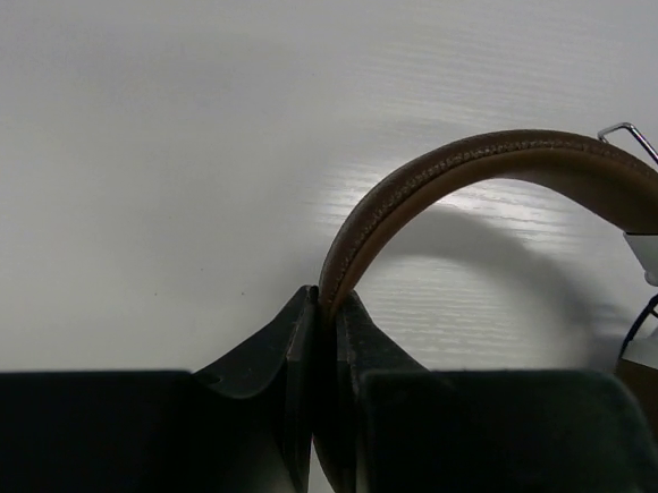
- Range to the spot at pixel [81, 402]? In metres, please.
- 0.033 metres
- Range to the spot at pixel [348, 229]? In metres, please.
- 0.126 metres
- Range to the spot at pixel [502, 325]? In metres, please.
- 0.182 metres
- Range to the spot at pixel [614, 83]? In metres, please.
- 0.206 metres
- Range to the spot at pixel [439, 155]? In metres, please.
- 0.123 metres
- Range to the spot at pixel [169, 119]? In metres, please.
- 0.189 metres
